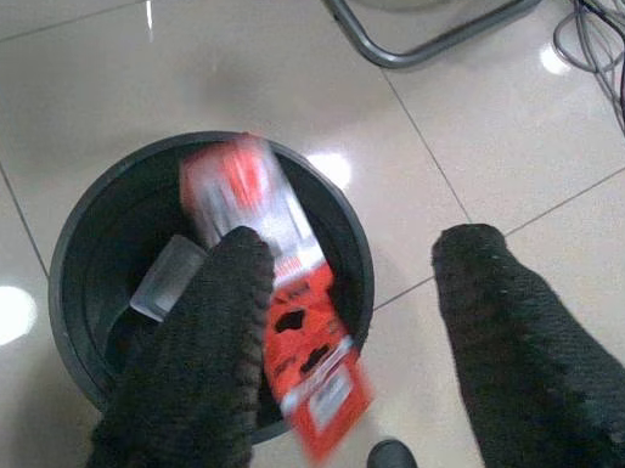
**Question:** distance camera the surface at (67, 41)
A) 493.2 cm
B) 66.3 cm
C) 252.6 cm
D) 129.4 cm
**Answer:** B

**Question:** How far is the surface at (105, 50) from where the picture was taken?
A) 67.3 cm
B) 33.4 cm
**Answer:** A

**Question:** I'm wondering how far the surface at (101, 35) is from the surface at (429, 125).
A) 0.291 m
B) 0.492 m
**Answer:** B

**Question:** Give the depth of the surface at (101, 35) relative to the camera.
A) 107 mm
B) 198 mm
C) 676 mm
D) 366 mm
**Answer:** C

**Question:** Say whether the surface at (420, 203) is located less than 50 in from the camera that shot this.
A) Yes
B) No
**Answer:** A

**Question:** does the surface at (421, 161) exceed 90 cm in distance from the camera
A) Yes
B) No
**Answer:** B

